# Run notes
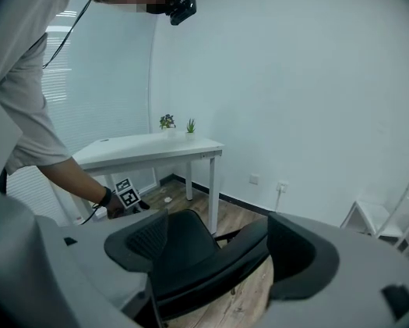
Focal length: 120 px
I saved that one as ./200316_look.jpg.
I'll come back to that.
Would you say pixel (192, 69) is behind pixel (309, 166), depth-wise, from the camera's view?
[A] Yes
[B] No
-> [A]
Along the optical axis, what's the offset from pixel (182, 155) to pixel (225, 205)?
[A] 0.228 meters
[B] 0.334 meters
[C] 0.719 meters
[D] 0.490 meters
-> [C]
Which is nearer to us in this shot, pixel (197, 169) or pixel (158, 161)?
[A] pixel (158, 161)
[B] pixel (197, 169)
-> [A]
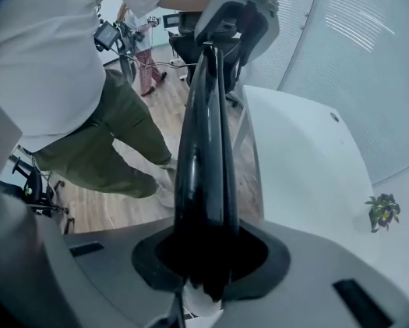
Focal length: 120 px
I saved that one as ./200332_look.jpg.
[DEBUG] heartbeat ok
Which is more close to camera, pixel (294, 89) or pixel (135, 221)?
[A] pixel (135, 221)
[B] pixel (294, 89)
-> [B]
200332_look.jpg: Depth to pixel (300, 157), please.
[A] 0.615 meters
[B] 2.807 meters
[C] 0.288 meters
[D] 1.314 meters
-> [C]
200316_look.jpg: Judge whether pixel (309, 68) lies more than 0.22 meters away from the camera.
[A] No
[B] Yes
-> [B]
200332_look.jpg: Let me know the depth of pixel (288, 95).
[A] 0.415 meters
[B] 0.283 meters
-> [A]
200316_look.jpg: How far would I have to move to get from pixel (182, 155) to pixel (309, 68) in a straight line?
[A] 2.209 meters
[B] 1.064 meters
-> [B]
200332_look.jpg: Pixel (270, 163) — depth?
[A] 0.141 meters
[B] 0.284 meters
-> [B]
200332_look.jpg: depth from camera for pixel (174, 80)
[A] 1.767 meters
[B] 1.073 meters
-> [A]
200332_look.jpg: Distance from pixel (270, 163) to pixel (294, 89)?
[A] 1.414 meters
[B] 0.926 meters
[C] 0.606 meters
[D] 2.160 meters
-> [B]
